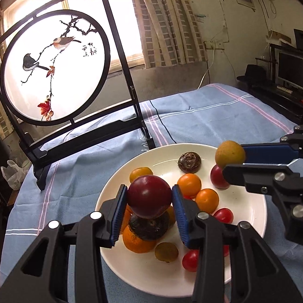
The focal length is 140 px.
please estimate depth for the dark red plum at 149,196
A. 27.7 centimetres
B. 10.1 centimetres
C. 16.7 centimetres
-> B
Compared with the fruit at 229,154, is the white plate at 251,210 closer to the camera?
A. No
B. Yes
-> A
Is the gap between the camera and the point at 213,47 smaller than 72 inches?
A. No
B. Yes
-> B
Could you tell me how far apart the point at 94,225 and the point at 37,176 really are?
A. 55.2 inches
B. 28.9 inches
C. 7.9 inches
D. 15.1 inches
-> D
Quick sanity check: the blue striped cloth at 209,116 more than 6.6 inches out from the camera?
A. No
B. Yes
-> B
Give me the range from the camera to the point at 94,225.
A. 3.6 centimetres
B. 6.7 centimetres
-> B
